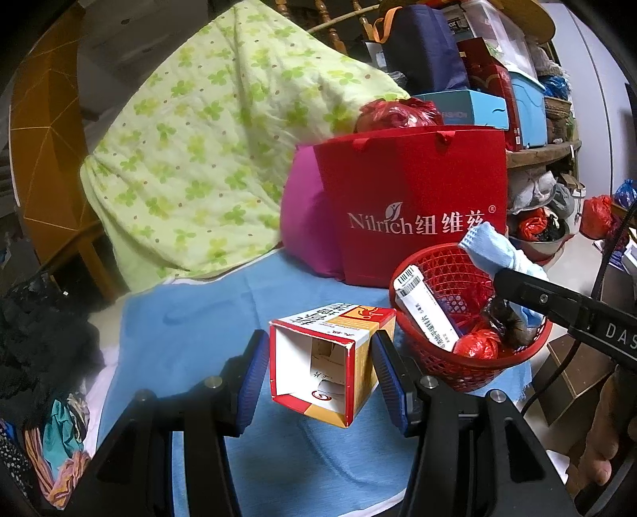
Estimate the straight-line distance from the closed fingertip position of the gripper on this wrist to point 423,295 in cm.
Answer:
18.1

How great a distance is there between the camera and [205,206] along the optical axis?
3.277 ft

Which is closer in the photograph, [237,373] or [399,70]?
[237,373]

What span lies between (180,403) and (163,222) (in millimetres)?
1106

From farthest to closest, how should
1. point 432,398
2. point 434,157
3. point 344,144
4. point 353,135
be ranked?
point 353,135, point 344,144, point 434,157, point 432,398

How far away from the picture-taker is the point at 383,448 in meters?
0.256

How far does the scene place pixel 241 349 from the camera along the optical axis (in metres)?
0.489

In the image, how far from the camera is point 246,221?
3.342 ft

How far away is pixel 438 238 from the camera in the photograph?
0.382 meters

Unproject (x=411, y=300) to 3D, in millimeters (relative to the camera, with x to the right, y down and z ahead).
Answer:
(105, 32, 262)

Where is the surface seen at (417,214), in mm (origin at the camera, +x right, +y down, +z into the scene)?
(162, -95, 368)

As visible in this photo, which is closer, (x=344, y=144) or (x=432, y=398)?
(x=432, y=398)

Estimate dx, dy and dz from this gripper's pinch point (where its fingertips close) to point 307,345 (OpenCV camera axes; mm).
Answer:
(-5, 4, -5)

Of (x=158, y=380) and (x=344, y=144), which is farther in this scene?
(x=158, y=380)

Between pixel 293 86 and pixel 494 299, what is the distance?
83.7cm

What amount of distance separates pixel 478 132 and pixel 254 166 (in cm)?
95.1

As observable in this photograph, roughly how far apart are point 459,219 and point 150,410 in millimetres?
433

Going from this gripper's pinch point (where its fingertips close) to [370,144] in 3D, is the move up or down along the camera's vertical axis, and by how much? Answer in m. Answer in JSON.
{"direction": "up", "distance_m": 0.228}

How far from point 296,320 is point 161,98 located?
4.283 feet

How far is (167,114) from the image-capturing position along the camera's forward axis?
31.84 inches

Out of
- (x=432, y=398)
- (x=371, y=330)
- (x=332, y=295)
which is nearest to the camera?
(x=432, y=398)

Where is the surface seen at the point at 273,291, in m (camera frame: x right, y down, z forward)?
(-0.120, 0.051, 0.650)

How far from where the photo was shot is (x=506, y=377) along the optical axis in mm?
279

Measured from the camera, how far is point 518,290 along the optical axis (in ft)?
0.358

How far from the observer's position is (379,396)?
0.325 metres

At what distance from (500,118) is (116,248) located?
165.4cm

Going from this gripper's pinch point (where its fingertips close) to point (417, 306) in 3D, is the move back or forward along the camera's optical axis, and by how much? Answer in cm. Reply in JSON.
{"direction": "forward", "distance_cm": 13.2}
